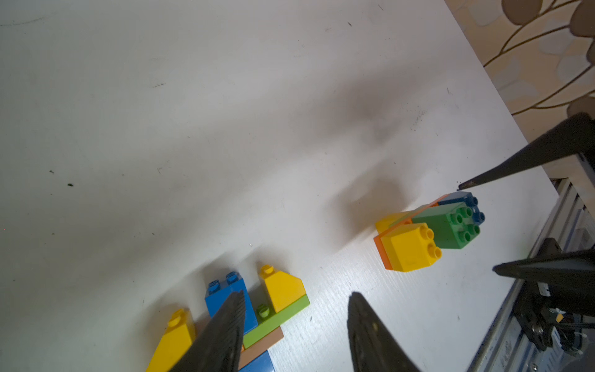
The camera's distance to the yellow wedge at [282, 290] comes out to one hundred eighty-four millimetres.
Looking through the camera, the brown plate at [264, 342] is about one hundred seventy-one millimetres away.
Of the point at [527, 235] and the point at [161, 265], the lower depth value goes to the point at [161, 265].
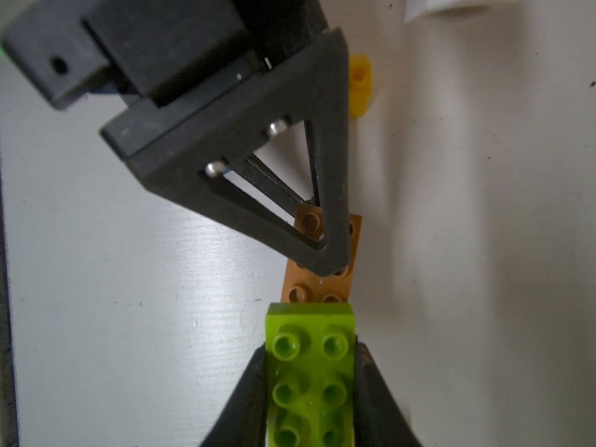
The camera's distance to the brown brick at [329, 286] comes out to one hundred thirteen millimetres.
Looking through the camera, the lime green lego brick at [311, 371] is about eighty-five millimetres away.
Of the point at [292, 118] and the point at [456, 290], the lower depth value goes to the point at [292, 118].
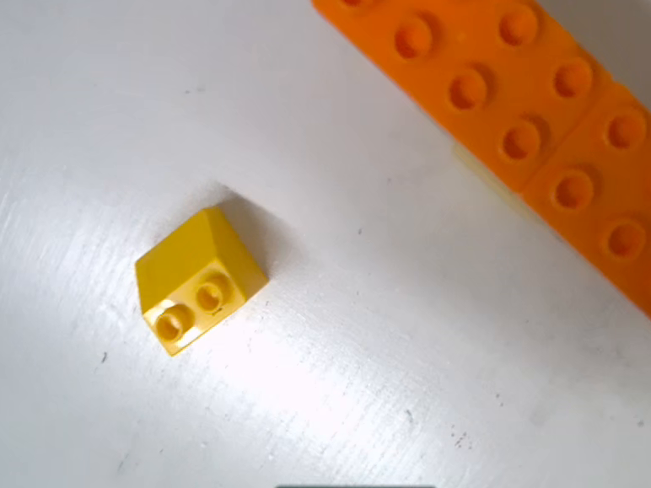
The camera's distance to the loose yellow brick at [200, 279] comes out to one hundred seventy-four millimetres.
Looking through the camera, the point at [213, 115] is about one hundred ninety-six millimetres away.
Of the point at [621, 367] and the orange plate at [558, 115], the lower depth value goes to the orange plate at [558, 115].
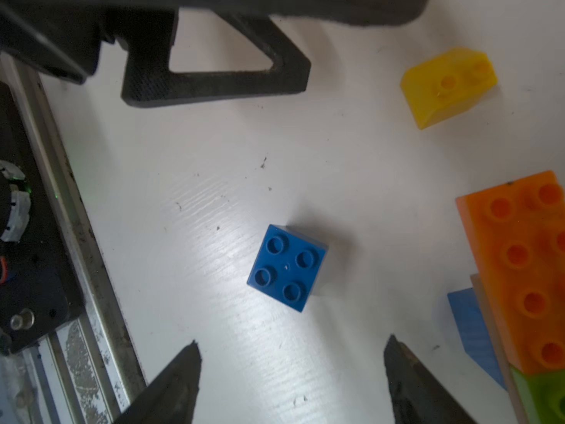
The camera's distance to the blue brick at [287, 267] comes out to one hundred twenty-six millimetres.
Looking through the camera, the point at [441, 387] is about seventy-three millimetres away.
